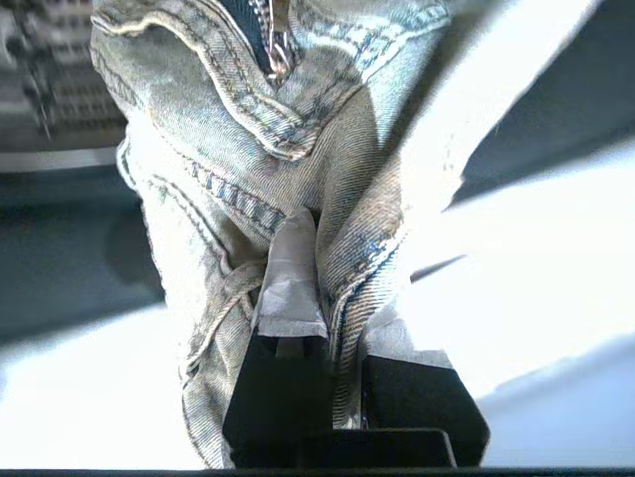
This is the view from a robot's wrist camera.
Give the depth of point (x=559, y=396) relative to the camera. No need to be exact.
By my estimate, point (x=559, y=396) is 55 cm from the camera.
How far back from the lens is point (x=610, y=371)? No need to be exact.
The picture puts point (x=610, y=371) at a depth of 55 cm.
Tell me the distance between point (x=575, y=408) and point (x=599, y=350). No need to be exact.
The Euclidean distance from point (x=575, y=408) to point (x=599, y=350) measures 10 cm.
